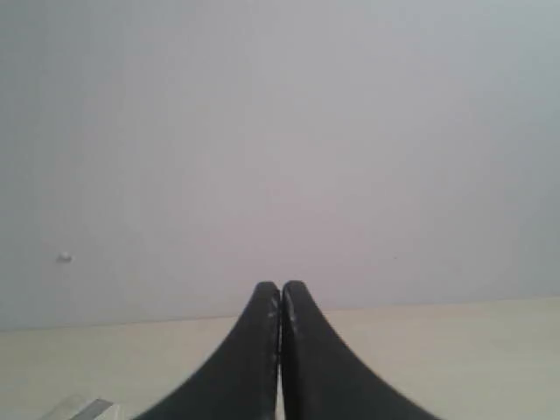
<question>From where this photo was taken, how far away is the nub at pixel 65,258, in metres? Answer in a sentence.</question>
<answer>From the lens, the nub at pixel 65,258 is about 0.734 m away.</answer>
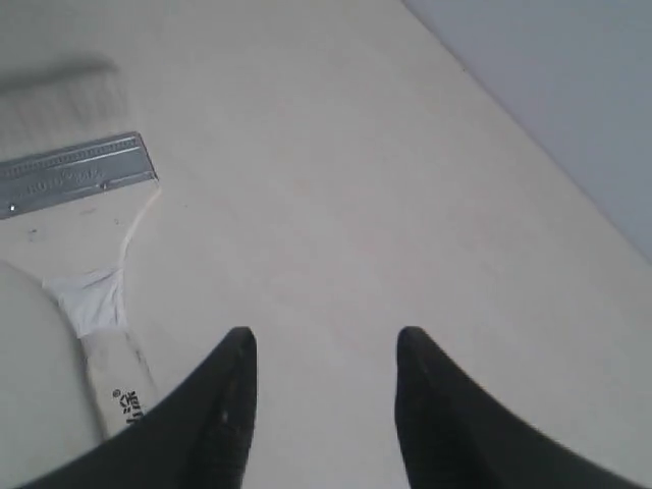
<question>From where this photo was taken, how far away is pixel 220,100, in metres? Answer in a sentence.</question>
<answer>From the lens, pixel 220,100 is about 0.293 m away.</answer>
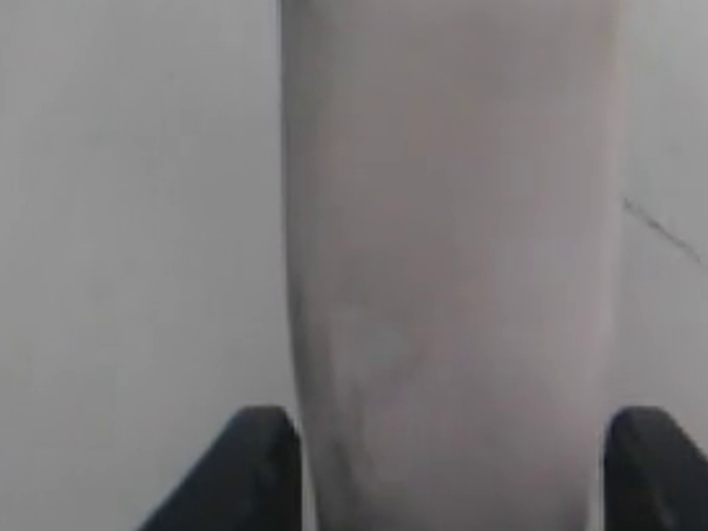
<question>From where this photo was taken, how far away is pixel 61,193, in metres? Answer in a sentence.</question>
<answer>From the lens, pixel 61,193 is about 0.311 m away.</answer>
